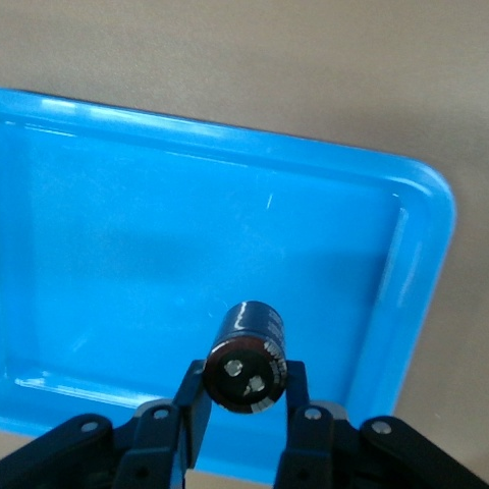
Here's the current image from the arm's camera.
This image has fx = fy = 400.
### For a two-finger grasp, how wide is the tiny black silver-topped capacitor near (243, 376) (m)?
Approx. 0.030 m.

